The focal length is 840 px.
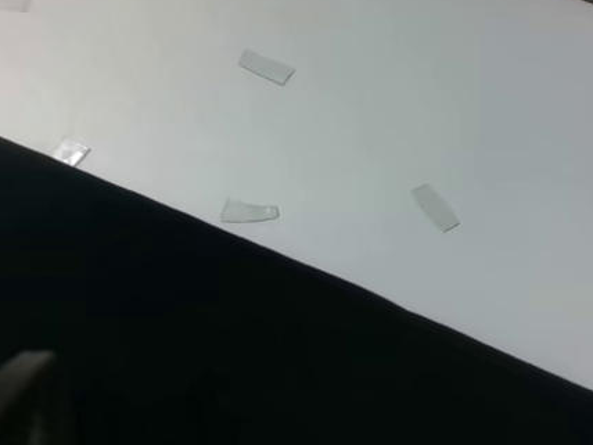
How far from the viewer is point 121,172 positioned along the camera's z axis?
485 mm

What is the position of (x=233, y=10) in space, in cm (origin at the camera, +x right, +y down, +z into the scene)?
(-3.8, -12.9, 51.3)

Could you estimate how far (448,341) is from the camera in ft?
1.448

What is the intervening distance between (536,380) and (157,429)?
0.193 m

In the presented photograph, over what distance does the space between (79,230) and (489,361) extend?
0.748 feet

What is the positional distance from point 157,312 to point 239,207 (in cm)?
7.5

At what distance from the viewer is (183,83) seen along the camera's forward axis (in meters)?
0.500

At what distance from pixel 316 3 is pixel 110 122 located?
0.143 meters

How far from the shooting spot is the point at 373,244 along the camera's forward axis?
470mm

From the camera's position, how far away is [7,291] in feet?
1.481

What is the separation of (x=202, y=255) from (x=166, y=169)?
0.061m

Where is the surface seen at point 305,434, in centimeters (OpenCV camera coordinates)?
(0.5, 10.4, 42.2)

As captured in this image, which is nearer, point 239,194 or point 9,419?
point 9,419

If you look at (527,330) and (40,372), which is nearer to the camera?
(40,372)

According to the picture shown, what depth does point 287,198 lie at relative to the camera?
1.572ft

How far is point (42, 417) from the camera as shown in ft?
0.354

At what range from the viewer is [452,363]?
435 mm

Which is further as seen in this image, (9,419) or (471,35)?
(471,35)

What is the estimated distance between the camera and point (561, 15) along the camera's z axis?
0.508 m

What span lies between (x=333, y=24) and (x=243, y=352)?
20.7cm

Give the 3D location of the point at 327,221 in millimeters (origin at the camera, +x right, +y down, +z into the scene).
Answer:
(18, -1, 475)
